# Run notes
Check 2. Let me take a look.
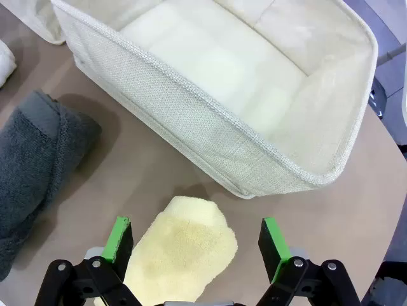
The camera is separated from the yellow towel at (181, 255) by 17.4 centimeters.
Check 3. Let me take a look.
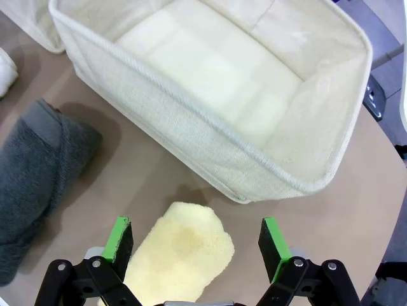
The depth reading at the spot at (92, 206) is 23.4 centimeters.
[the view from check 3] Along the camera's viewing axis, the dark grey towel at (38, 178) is 16.9 centimeters out.
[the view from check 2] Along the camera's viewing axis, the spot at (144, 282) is 17.1 centimeters out.
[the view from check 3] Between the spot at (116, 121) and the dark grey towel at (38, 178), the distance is 11.2 centimeters.
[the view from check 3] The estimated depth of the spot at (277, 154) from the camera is 23.8 centimeters.
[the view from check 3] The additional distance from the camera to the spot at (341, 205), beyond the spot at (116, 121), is 4.9 centimeters.
